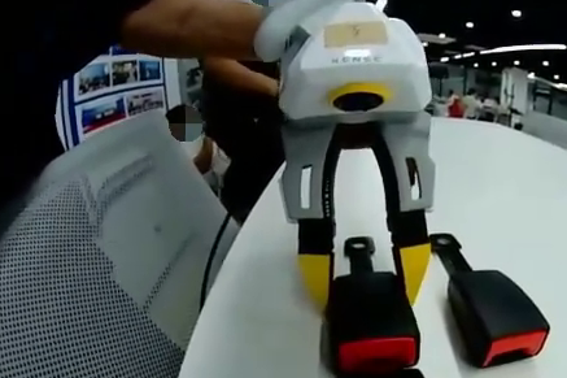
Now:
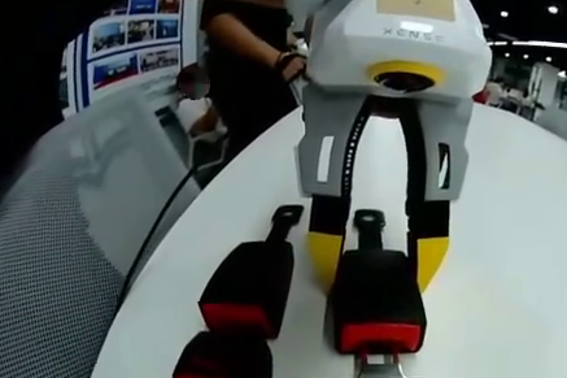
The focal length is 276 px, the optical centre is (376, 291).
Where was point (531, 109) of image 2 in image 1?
[508, 116]
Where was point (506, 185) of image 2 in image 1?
[532, 198]
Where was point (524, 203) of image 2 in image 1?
[553, 213]
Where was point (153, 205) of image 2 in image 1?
[194, 244]
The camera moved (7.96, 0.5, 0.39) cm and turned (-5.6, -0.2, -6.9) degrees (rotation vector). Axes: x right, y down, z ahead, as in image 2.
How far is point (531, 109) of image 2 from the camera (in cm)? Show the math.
Match in image 1: (508, 116)
Lens distortion: too large to triangulate
Depth ≈ 384.2 cm
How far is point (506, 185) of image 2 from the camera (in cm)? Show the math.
Match in image 1: (532, 198)
Lens distortion: too large to triangulate
Depth ≈ 36.9 cm
